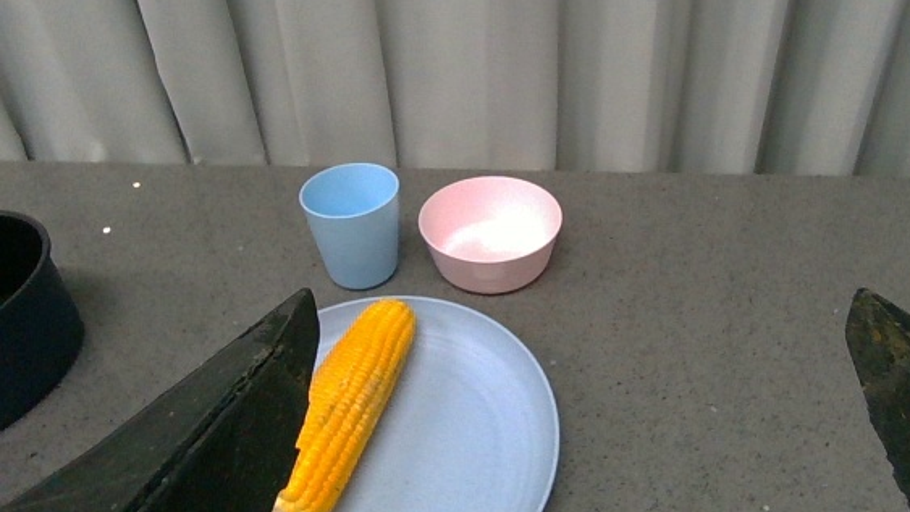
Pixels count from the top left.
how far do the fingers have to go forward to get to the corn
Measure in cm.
Close to 19.1 cm.
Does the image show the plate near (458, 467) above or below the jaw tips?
In the image, the plate near (458, 467) is below the jaw tips.
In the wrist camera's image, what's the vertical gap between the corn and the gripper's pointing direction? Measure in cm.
Shift 23.9 cm down to line up.
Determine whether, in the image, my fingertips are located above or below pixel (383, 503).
In the image, the fingertips are above pixel (383, 503).
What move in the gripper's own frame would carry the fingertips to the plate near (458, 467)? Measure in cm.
Shift 4.4 cm to the left, 28.1 cm down and 16.4 cm forward.
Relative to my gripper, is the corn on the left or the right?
Left, no doubt.
